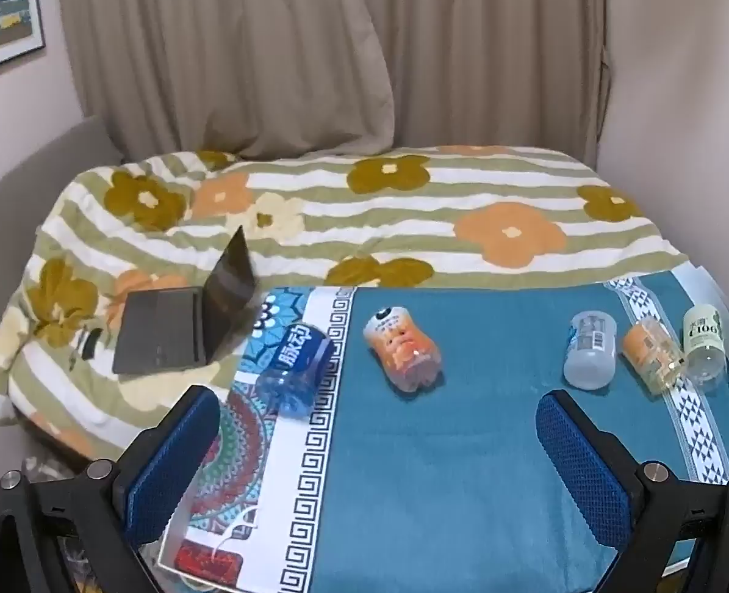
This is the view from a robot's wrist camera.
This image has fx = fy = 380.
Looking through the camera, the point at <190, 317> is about eighty centimetres away.
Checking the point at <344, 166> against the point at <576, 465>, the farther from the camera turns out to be the point at <344, 166>.
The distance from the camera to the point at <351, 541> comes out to twenty-eight centimetres.
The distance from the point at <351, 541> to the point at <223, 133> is one hundred fifty-five centimetres.
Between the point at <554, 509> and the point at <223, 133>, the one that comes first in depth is the point at <554, 509>.
